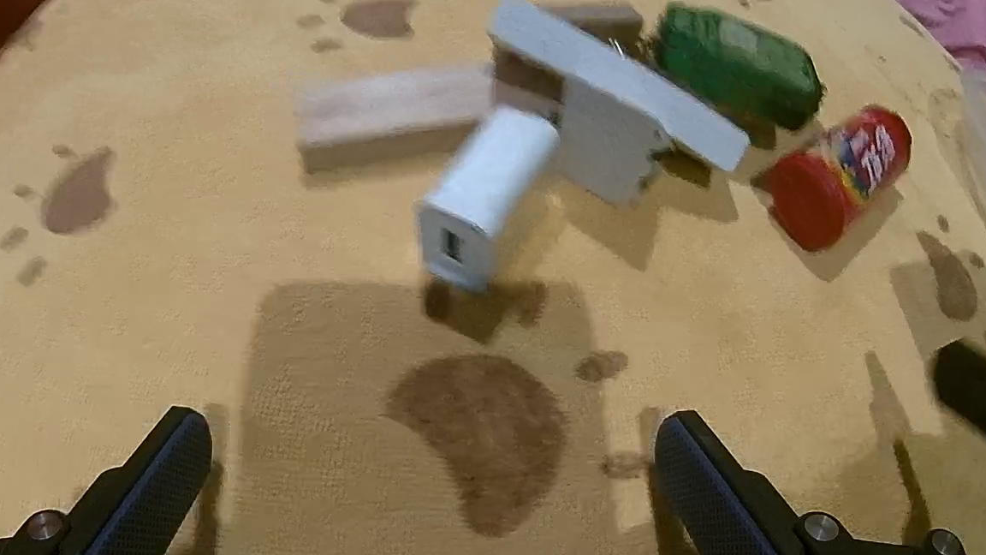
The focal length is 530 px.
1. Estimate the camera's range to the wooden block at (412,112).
167 millimeters.
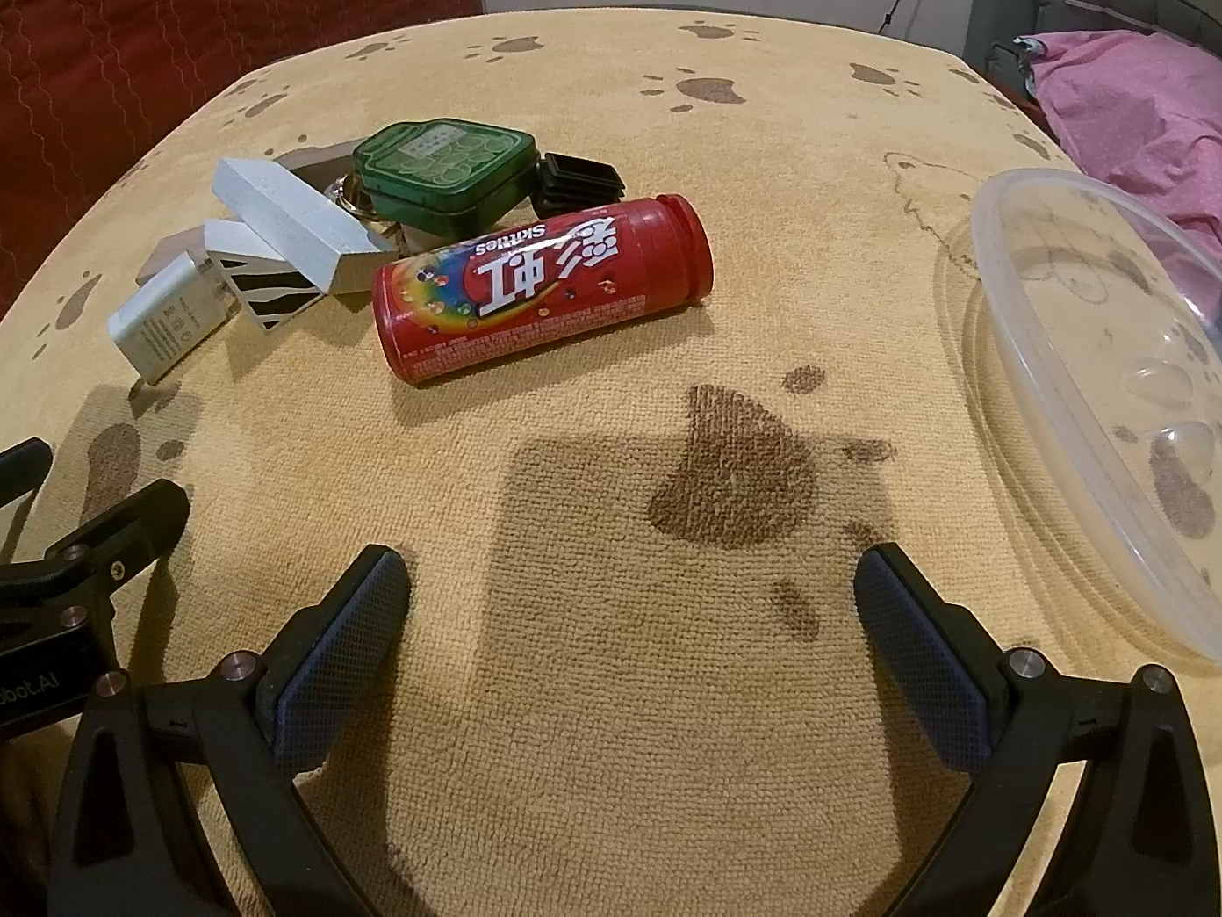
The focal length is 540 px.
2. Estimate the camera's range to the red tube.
131 millimeters.
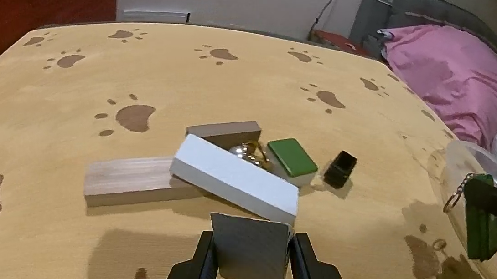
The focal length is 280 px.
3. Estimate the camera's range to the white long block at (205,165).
180 millimeters.
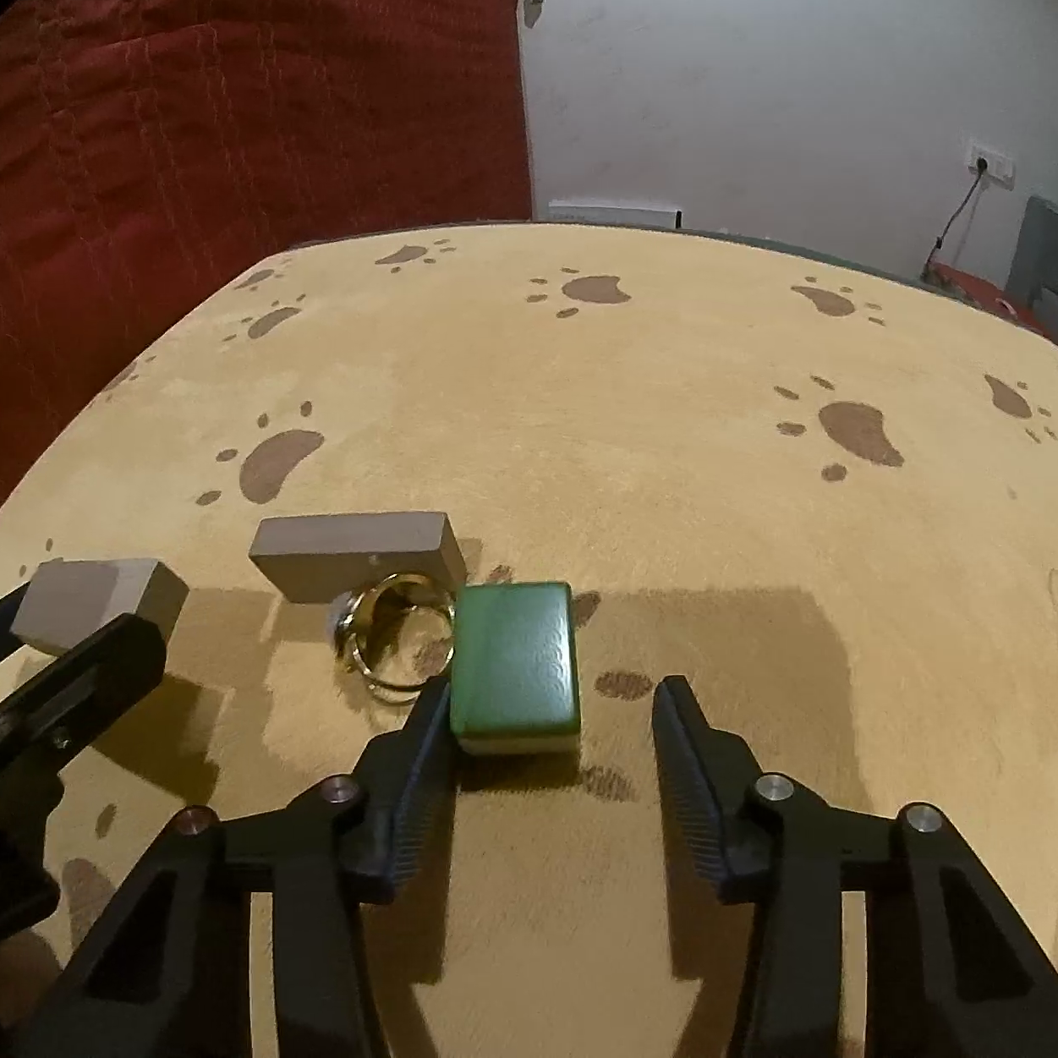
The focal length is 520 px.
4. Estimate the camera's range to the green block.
115 millimeters.
